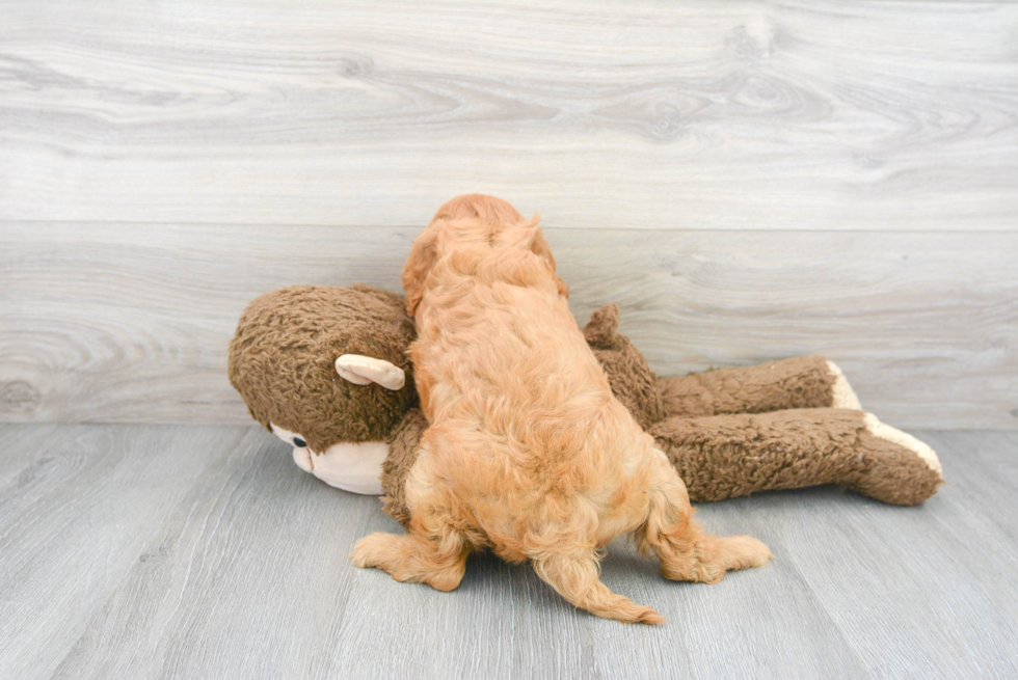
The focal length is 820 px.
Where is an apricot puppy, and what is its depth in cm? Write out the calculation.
Location: (529, 429)
Edges: (429, 226), (622, 619)
Size in the image = sqrt((622 - 429)^2 + (619 - 226)^2) = 438 px
Actual size: about 29.0 cm
Depth = focal length * actual size / size in the image = 820 * 29.0 / 438 = 54.3 cm
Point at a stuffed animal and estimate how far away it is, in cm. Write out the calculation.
Location: (692, 419)
Edges: (230, 368), (931, 451)
Size in the image = sqrt((931 - 230)^2 + (451 - 368)^2) = 706 px
Actual size: about 56.7 cm
Depth = focal length * actual size / size in the image = 820 * 56.7 / 706 = 65.9 cm
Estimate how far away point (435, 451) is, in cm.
54.1
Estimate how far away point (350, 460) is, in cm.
65.6
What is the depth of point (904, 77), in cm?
71.3
